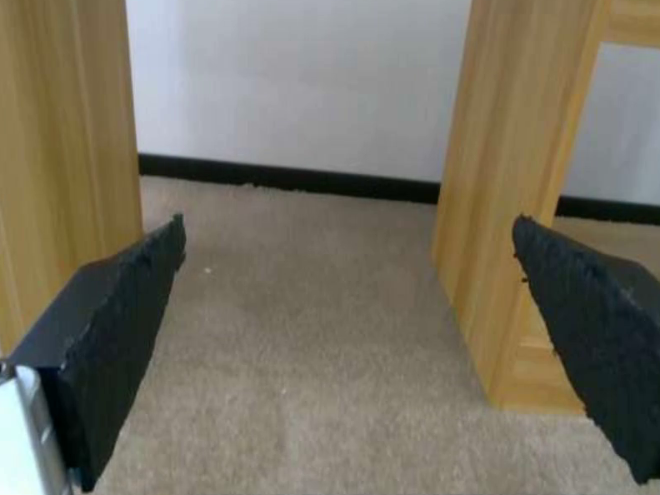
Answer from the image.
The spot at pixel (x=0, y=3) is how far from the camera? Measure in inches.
Approx. 16.8 in
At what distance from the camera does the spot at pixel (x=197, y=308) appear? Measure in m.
Approx. 0.720 m
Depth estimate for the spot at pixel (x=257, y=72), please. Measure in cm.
Approx. 102.6 cm
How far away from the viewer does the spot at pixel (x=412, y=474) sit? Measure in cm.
Approx. 51.8 cm
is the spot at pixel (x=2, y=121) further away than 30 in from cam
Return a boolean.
False
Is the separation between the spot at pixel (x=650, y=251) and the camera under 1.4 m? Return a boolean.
True
